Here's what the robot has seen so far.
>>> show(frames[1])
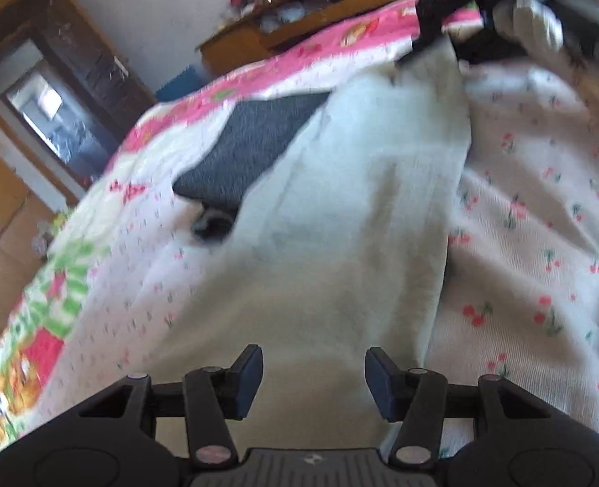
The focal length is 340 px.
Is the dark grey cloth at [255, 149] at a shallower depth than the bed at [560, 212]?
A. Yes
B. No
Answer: B
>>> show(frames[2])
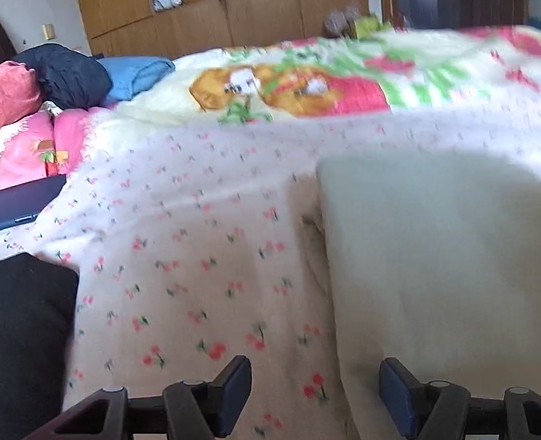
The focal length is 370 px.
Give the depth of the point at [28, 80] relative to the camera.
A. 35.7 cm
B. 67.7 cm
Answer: B
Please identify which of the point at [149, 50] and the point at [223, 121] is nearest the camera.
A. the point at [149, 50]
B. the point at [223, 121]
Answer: B
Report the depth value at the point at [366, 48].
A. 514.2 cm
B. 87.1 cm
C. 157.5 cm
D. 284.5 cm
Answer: B
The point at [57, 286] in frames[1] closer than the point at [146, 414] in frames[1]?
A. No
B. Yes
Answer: A
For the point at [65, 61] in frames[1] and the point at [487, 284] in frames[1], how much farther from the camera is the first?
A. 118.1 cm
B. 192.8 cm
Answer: B
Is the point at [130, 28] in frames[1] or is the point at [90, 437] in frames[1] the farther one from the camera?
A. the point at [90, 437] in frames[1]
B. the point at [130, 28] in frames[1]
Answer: B
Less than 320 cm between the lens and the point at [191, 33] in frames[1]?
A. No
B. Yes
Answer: B
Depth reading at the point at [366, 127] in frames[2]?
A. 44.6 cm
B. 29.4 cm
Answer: A
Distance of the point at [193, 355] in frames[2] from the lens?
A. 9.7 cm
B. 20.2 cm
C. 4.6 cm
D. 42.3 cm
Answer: B
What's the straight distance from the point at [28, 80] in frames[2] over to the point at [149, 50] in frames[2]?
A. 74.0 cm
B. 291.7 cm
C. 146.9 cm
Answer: C
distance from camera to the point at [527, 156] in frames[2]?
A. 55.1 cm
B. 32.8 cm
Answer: B
